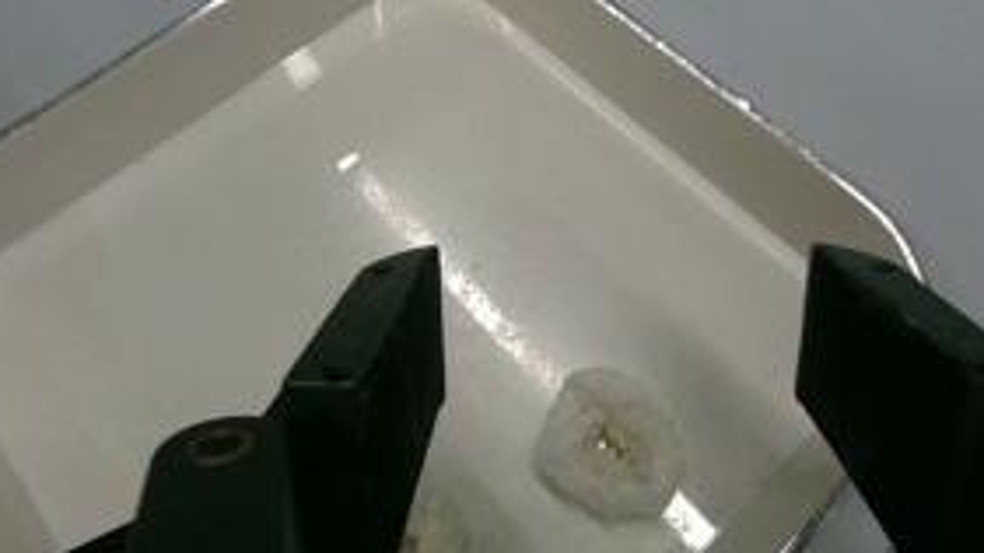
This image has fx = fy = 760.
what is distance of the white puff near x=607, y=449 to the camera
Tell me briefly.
The camera is separated from the white puff near x=607, y=449 by 12.3 centimetres.
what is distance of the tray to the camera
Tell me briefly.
The camera is separated from the tray by 16.7 centimetres.
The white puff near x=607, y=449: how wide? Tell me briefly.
The breadth of the white puff near x=607, y=449 is about 2.4 centimetres.
